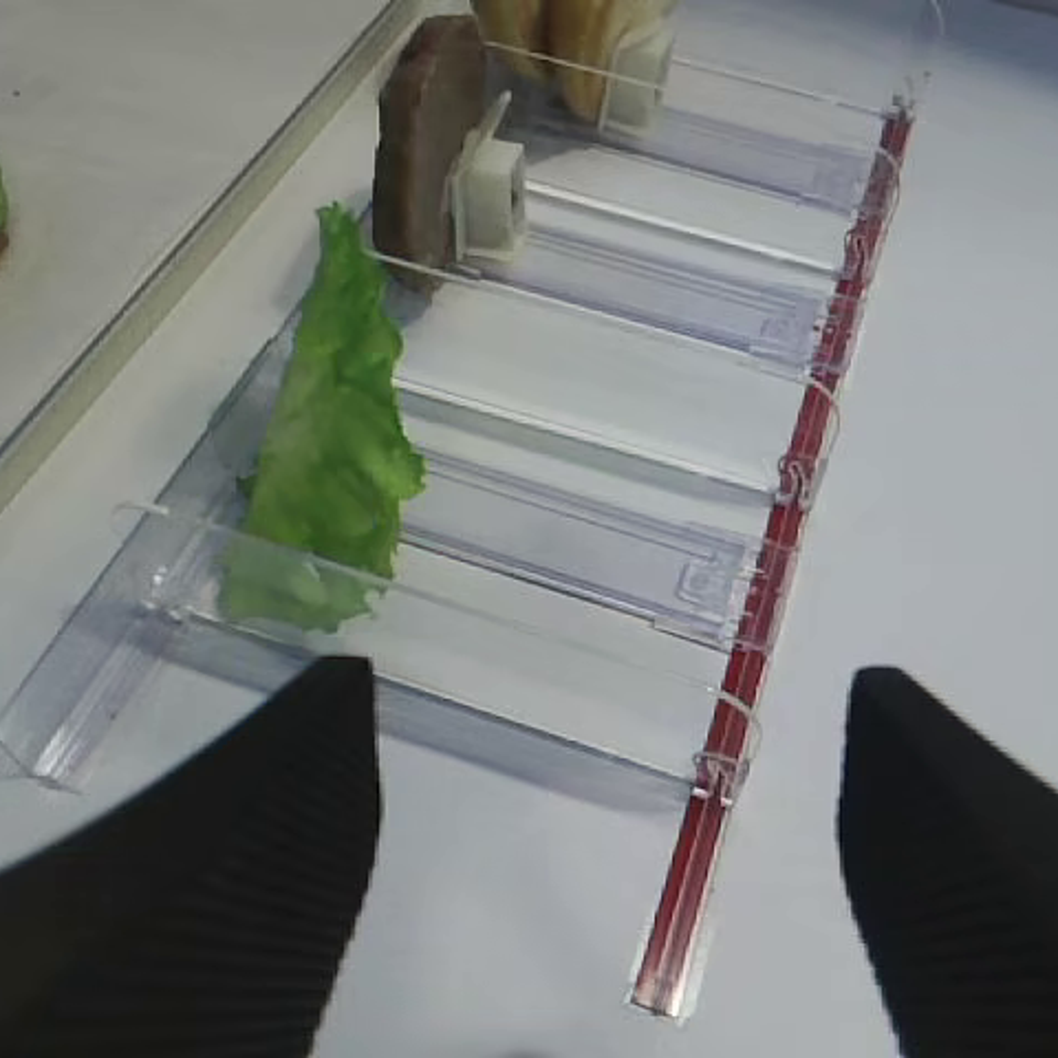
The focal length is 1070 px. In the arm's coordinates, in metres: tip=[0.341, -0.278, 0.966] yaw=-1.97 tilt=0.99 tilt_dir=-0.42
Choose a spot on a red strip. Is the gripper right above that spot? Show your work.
Red strip: at (666, 968)
Going straight down, the gripper lands at: (592, 1005)
Offset right in the image ≈ 0.018 m
Offset up in the image ≈ 0.009 m
Image right, in the arm's axes = (cos(yaw), sin(yaw)) = (cos(-1.97), sin(-1.97)) = (-0.389, -0.921)
Image up, in the arm's axes = (-sin(yaw), cos(yaw)) = (0.921, -0.389)
Move = offset right * image right + offset up * image up = 0.018 * (-0.389, -0.921) + 0.009 * (0.921, -0.389) = (0.001, -0.020) m
New position = tip + move = (0.341, -0.278) + (0.001, -0.020) = (0.342, -0.298) m
Distance to move = sqrt(0.001^2 + (-0.020)^2) = 0.02002 m
Lined up (within 0.02 m)? 0.02002 >= 0.02, so no
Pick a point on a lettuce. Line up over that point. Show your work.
Lettuce: at (338, 461)
Going straight down, the gripper lands at: (592, 1005)
Offset right in the image ≈ -0.068 m
Offset up in the image ≈ 0.113 m
Image right, in the arm's axes = (cos(yaw), sin(yaw)) = (cos(-1.97), sin(-1.97)) = (-0.389, -0.921)
Image up, in the arm's axes = (-sin(yaw), cos(yaw)) = (0.921, -0.389)
Move = offset right * image right + offset up * image up = -0.068 * (-0.389, -0.921) + 0.113 * (0.921, -0.389) = (0.131, 0.019) m
New position = tip + move = (0.341, -0.278) + (0.131, 0.019) = (0.472, -0.259) m
Distance to move = sqrt(0.131^2 + 0.019^2) = 0.132 m
Already lined up (within 0.02 m)? 0.132 >= 0.02, so no
